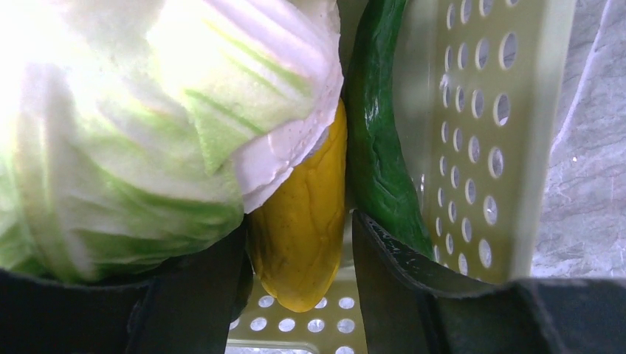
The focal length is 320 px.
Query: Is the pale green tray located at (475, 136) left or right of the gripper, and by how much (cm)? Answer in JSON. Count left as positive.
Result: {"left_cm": -6}
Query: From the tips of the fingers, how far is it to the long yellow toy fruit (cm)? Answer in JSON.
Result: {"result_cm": 3}
